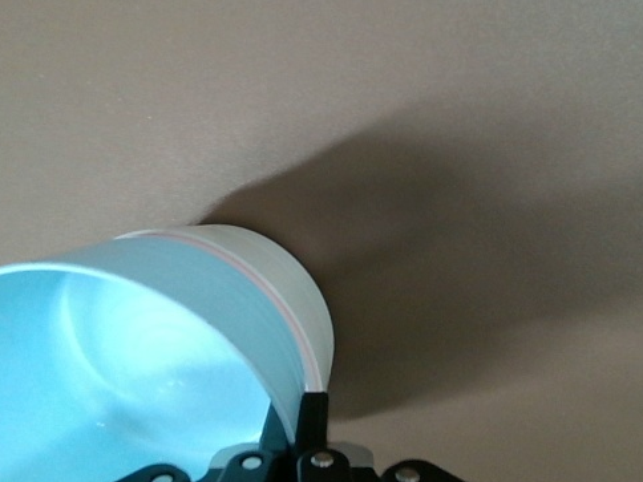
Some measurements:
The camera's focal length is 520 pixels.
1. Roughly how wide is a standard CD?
A standard CD is about 12 centimetres across.
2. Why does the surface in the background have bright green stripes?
It doesn't; it's plain greyish-beige.
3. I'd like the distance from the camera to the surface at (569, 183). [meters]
0.176 m
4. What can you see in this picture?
A round light-blue container with a white base, part of a black gripper, and a plain greyish-beige surface with a dark shadow on it.
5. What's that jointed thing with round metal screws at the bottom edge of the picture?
A black gripper
